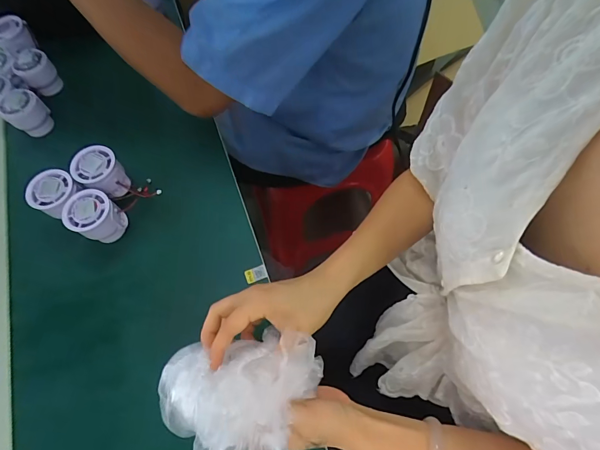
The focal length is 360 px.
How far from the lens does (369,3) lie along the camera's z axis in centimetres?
39.9

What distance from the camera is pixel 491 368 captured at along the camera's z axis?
0.237 m

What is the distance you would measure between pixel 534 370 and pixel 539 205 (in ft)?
0.320

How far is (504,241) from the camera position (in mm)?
228

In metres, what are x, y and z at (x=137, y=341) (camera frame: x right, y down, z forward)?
(-0.182, 0.130, 0.399)

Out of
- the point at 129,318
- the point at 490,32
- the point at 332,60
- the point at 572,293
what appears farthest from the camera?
the point at 332,60

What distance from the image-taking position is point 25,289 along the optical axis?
431mm

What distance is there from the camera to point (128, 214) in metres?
0.450

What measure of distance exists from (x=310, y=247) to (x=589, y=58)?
1005mm

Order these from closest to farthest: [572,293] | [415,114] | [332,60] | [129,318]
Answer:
[572,293] < [129,318] < [332,60] < [415,114]

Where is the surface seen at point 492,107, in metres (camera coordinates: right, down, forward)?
(0.136, -0.083, 0.252)

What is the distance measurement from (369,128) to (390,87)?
81 millimetres

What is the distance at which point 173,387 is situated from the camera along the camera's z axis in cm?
28.7

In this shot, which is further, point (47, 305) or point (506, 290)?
point (47, 305)

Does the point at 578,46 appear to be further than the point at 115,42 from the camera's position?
No

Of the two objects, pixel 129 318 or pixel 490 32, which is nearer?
pixel 490 32

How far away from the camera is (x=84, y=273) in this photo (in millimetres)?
433

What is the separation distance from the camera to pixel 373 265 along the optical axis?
0.379 m

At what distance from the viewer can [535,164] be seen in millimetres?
215

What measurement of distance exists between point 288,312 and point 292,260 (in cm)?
92.2

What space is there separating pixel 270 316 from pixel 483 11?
136.9 cm

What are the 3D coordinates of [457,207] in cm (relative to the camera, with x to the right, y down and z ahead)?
(11.6, -1.3, 26.4)

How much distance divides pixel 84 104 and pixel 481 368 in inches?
23.21
